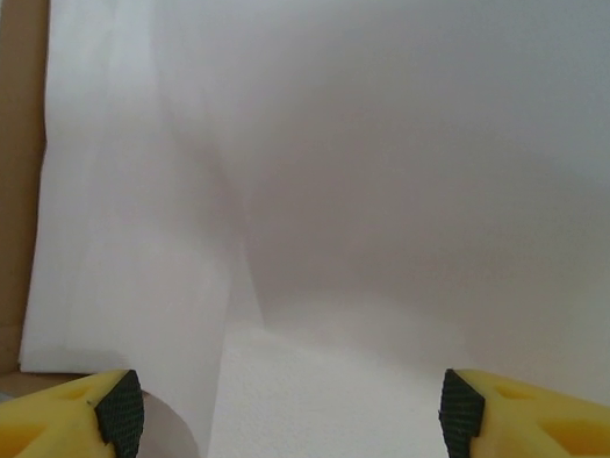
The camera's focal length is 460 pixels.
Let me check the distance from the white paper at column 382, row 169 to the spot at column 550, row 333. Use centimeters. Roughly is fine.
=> 9
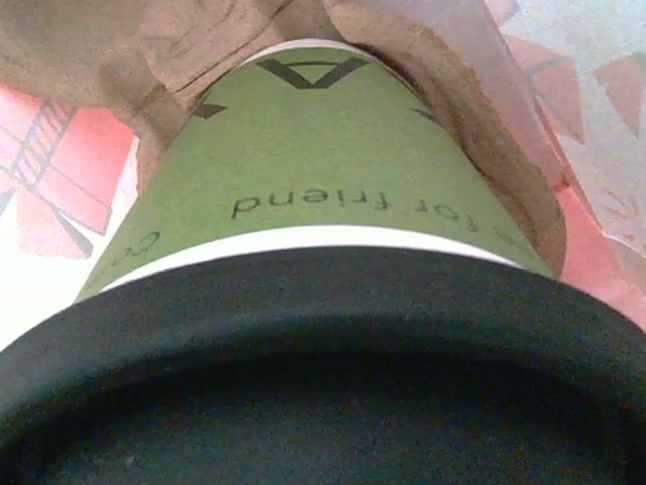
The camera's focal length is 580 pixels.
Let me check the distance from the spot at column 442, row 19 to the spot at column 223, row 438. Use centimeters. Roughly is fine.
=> 15
